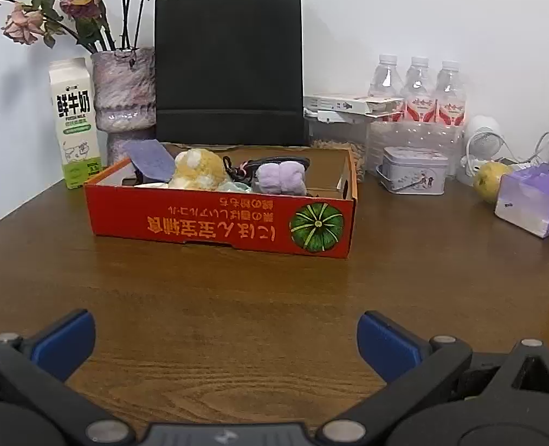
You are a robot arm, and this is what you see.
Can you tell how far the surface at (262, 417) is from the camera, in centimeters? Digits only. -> 24.6
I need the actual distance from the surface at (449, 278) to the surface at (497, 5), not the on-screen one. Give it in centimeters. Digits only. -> 58.2
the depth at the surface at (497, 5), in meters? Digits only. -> 0.618
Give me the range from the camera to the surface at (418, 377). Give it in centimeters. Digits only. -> 7.4
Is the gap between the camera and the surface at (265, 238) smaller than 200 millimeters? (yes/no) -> no
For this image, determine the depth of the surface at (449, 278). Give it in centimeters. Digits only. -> 40.7
